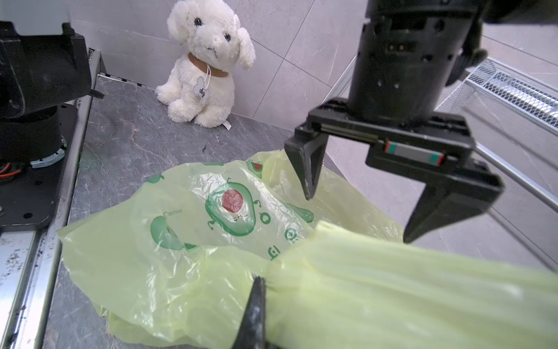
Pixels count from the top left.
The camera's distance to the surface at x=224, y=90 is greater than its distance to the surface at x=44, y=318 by 26.8 cm.
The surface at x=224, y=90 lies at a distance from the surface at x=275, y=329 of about 44.5 cm.
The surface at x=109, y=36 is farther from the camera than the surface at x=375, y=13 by 32.1 cm.
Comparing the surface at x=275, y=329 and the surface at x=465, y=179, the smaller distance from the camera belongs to the surface at x=275, y=329.
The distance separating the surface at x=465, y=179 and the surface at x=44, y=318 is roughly 33.1 cm.
